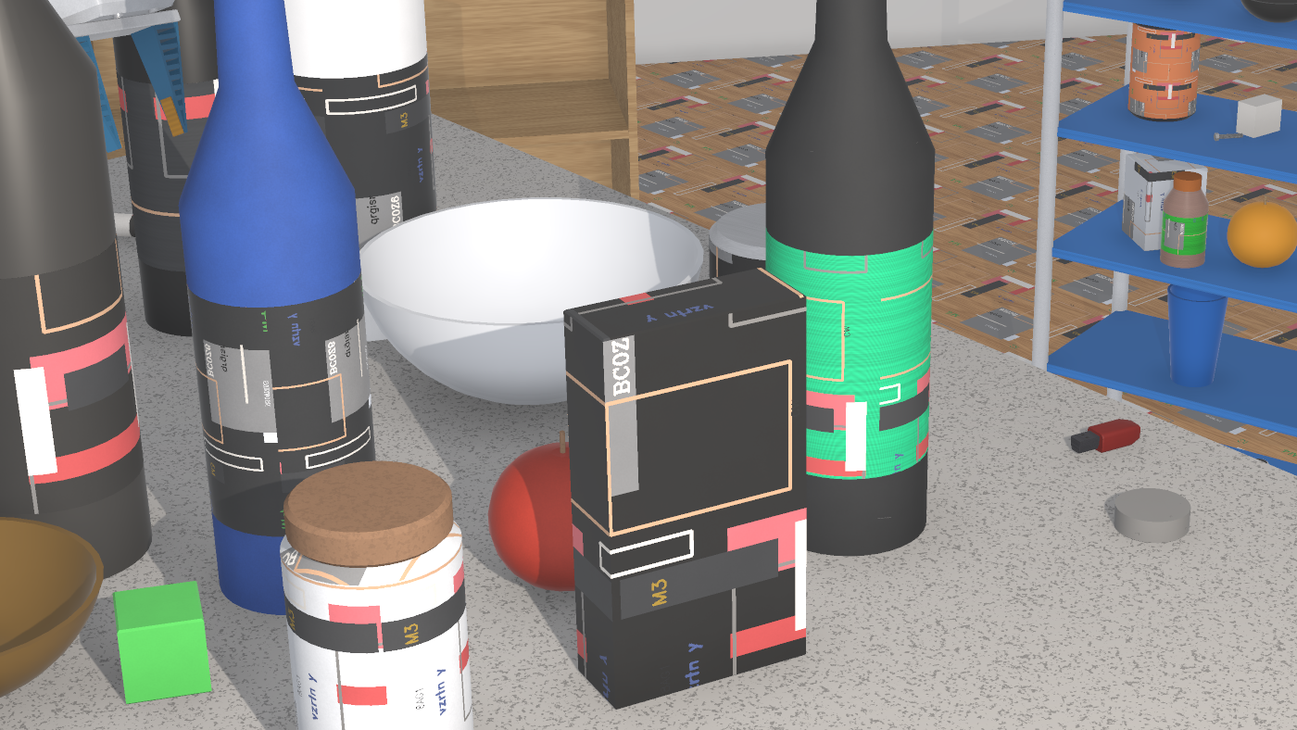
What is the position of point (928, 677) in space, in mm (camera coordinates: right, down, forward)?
(119, 133, 1048)

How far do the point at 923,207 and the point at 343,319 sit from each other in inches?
10.26

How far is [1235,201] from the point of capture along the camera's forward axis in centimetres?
372.3

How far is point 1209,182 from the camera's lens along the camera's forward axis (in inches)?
149.77

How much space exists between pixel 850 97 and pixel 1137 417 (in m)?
0.300

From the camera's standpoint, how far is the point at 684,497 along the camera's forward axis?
1006 millimetres

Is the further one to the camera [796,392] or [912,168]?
[912,168]

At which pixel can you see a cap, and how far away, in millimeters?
(1152, 515), 1154 millimeters

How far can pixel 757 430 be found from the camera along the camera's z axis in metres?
1.011

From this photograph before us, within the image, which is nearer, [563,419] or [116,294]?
[116,294]

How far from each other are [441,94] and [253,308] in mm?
2238

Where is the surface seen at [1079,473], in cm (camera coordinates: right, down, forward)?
(21.3, 5.4, 122.0)

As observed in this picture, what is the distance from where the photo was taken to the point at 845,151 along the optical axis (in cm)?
107.3

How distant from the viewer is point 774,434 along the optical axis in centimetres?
101.6

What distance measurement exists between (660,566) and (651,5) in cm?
346.8

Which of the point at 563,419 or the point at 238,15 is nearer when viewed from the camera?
the point at 238,15

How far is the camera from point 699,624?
103.4 centimetres

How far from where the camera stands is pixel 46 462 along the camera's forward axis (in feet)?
3.646

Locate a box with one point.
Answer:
[687, 483]
